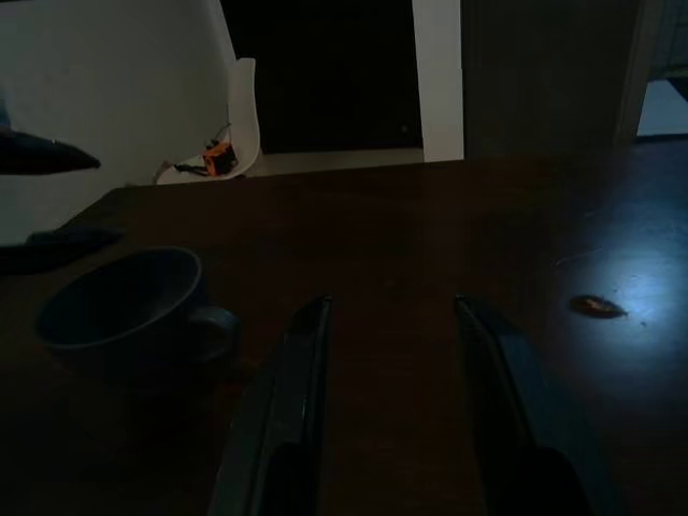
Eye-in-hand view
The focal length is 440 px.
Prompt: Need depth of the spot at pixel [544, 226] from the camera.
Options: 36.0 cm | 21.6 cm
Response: 36.0 cm

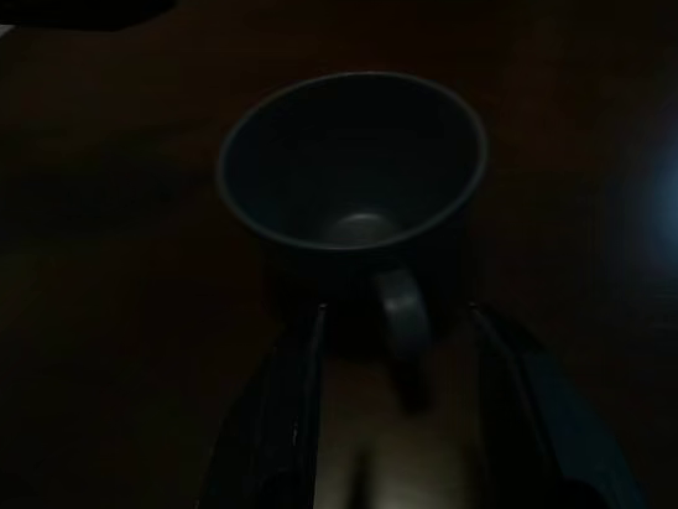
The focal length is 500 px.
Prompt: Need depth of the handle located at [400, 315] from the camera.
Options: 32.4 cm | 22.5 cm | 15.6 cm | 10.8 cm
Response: 15.6 cm

